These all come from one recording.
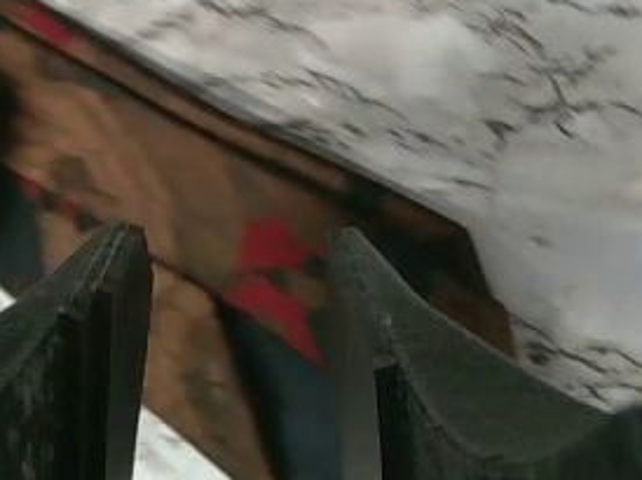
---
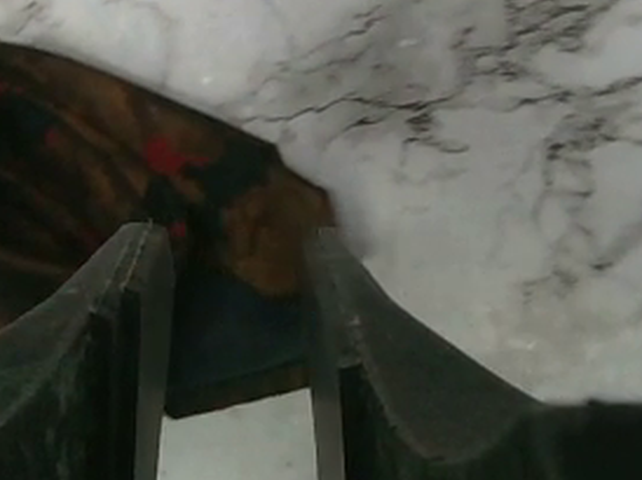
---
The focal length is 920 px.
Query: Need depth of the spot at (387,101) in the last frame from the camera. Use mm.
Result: ~211 mm
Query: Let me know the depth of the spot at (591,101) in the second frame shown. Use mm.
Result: ~192 mm
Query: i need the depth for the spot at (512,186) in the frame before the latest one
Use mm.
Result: ~170 mm
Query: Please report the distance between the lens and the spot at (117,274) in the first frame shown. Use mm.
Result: ~120 mm
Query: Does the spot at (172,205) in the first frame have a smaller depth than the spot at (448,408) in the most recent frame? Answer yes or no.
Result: no
